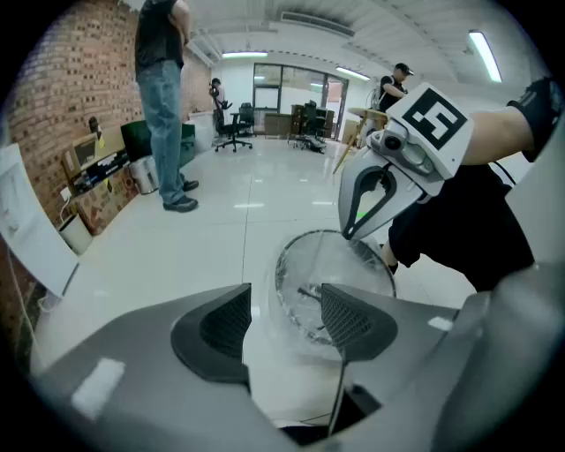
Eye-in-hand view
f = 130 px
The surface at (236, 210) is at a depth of 0.794m.
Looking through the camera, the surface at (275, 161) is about 1.680m away.
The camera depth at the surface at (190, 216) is 0.719m.
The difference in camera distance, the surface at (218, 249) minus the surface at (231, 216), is -0.182m.
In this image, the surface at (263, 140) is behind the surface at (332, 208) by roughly 2.202m.
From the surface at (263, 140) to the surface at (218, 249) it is 3.384m.
